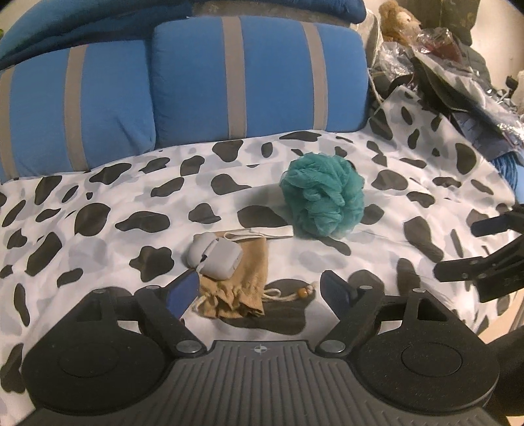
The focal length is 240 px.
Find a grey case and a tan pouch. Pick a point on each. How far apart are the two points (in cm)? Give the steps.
Grey case: pixel (216, 261), depth ≈ 27.4 cm
Tan pouch: pixel (241, 285), depth ≈ 25.8 cm
Offset in the image plane ≈ 3.8 cm
Depth offset = 27.4 - 25.8 = 1.6 cm
Straight-line distance = √(offset in the image plane² + depth offset²) = √(3.8² + 1.6²) = 4.1 cm
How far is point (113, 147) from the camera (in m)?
0.463
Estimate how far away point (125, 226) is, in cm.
32.3
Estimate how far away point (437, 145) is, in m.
0.487
